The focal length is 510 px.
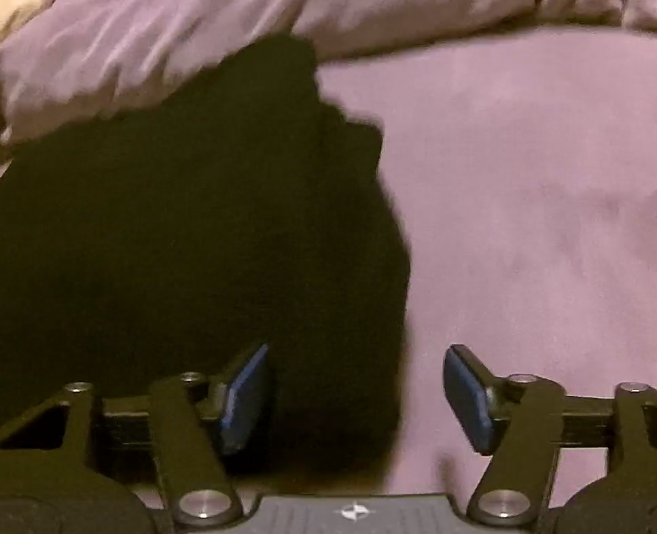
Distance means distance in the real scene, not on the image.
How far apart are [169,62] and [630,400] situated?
0.51 metres

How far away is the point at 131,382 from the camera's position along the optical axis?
17.9 centimetres

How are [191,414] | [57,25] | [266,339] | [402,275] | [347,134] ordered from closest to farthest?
[191,414] < [266,339] < [402,275] < [347,134] < [57,25]

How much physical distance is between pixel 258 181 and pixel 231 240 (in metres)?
0.04

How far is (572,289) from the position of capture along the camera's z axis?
0.24 metres

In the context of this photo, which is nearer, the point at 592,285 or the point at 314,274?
the point at 314,274

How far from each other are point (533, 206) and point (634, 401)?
22.9 centimetres

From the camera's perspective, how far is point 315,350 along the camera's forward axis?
0.17 m

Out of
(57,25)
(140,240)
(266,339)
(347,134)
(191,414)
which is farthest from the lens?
(57,25)

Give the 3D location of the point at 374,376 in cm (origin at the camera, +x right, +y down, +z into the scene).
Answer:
(1.5, 3.7, 16.6)

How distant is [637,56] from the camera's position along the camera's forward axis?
0.41 meters

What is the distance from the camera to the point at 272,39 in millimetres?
337

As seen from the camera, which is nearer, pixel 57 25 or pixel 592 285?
pixel 592 285

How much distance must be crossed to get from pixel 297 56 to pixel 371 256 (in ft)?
0.58

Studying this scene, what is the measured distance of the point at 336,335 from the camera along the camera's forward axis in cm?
16.7

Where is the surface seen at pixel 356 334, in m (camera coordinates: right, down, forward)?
(0.009, 0.023, 0.170)

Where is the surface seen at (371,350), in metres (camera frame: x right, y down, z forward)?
(0.014, 0.028, 0.170)

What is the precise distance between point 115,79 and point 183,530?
1.690 feet

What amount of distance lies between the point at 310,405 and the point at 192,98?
244 mm

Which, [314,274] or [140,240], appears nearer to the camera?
[314,274]

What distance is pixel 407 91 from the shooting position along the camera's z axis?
425 millimetres

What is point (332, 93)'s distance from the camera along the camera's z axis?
44.6 cm

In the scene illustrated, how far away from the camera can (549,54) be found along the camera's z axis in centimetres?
43.8
